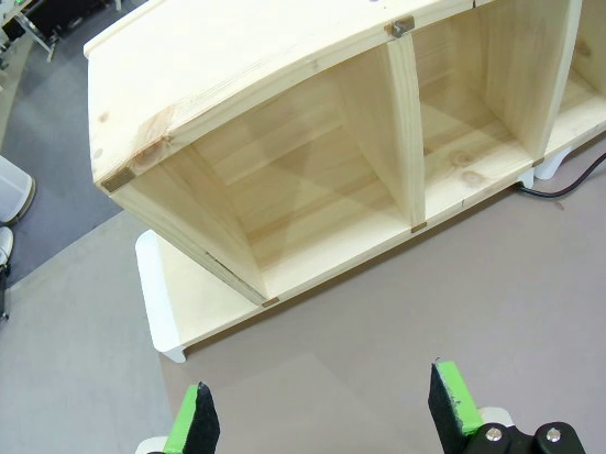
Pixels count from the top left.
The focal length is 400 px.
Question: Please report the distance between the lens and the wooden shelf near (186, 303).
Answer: Estimated at 509 millimetres.

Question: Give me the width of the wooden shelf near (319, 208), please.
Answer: I'd estimate 173 millimetres.

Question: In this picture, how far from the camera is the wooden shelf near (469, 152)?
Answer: Maybe 420 millimetres.

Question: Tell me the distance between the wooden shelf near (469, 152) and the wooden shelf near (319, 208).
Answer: The distance is about 199 millimetres.

